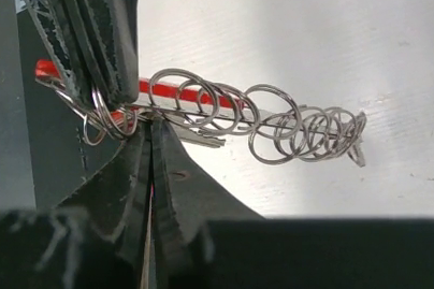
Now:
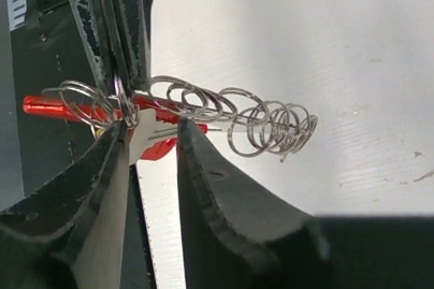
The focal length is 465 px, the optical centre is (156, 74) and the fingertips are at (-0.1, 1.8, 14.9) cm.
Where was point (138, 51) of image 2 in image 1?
[115, 61]
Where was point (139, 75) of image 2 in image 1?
[119, 89]
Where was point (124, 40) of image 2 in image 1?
[97, 50]
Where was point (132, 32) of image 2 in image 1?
[106, 41]
